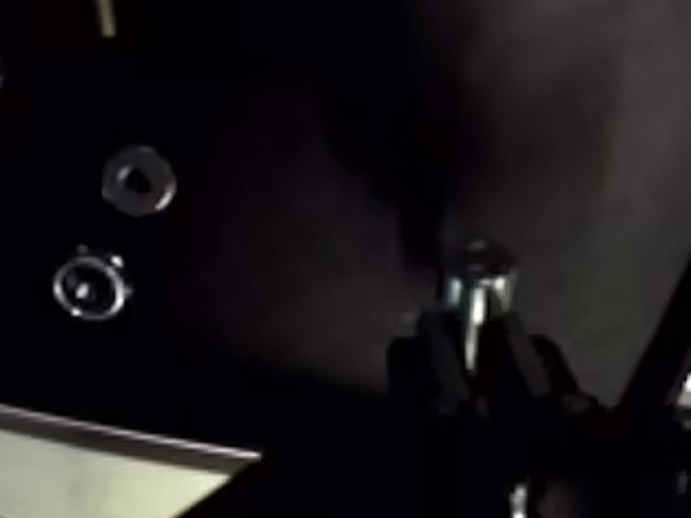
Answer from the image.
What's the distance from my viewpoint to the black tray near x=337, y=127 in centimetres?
19.0 centimetres.
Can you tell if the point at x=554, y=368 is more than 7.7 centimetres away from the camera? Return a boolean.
True
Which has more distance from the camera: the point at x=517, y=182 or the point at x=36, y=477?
The point at x=36, y=477.
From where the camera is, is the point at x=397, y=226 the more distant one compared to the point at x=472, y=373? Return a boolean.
True
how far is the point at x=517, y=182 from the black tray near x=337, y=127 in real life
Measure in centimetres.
4.5 centimetres.
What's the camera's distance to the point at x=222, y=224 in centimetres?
20.1 centimetres.
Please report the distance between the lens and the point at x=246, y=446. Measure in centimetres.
23.2 centimetres.
